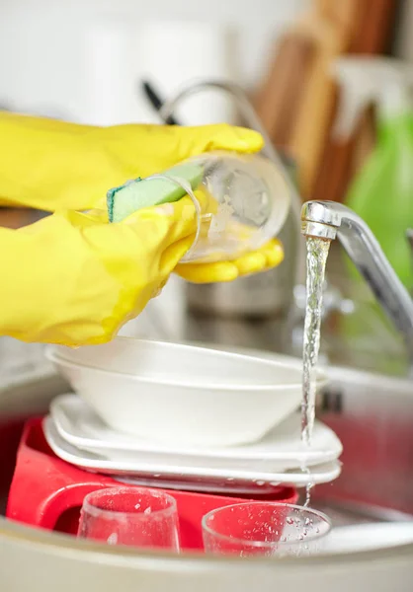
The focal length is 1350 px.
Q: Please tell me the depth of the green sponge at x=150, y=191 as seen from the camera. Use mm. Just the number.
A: 921
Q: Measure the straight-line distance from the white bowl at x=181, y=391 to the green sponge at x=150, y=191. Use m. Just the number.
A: 0.149
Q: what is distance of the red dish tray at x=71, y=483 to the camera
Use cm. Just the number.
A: 95.4
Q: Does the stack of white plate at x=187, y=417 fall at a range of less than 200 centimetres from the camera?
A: yes
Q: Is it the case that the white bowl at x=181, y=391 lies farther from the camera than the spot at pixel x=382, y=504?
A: no
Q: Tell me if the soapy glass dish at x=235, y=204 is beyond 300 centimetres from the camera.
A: no
